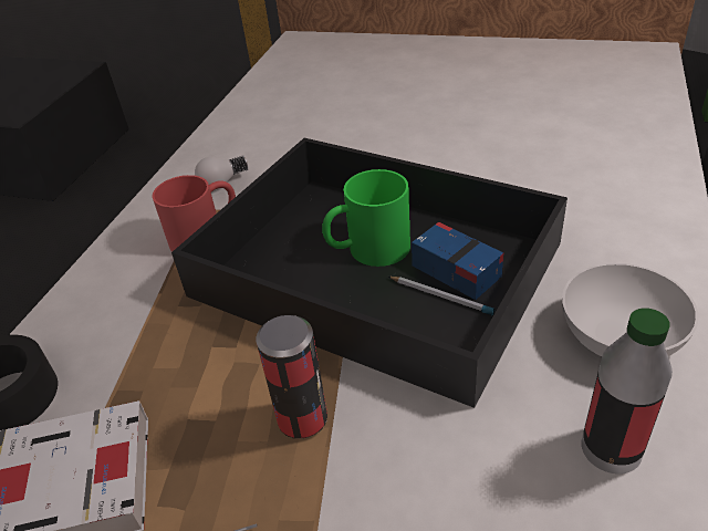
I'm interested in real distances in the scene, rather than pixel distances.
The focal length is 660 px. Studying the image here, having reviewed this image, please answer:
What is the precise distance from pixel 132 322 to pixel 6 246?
1.829m

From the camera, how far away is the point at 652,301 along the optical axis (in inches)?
29.70

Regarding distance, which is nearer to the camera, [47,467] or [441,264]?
[47,467]

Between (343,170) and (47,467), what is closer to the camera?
(47,467)

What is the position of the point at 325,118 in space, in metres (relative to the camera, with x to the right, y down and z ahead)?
(-0.051, -0.267, 1.196)

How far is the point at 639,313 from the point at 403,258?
1.260ft

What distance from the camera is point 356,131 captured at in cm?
115.3

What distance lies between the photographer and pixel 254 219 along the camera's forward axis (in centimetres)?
93.0

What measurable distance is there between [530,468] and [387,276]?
0.313 metres

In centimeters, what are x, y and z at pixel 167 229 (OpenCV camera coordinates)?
(-25.5, -4.9, 89.7)

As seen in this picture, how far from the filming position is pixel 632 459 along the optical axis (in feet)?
1.981

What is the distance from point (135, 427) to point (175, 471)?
0.197ft

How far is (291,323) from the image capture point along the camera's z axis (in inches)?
24.20

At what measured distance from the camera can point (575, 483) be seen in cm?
61.4

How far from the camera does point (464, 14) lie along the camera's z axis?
4.597 feet

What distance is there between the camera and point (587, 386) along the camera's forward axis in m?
0.697

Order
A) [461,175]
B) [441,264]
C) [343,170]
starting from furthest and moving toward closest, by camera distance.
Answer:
[343,170] > [461,175] > [441,264]
